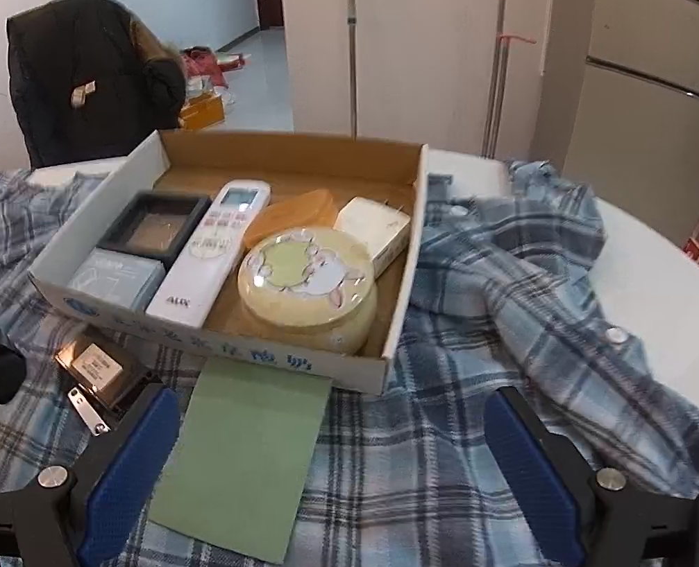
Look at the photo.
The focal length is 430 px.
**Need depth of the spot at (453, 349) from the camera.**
238 millimeters

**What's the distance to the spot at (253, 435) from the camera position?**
195 millimeters

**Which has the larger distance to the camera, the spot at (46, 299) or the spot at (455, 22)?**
the spot at (455, 22)

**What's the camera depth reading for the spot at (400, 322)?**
200 millimeters

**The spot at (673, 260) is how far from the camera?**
296 millimeters

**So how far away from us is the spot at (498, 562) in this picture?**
144 millimeters

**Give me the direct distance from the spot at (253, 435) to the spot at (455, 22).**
1467 millimeters

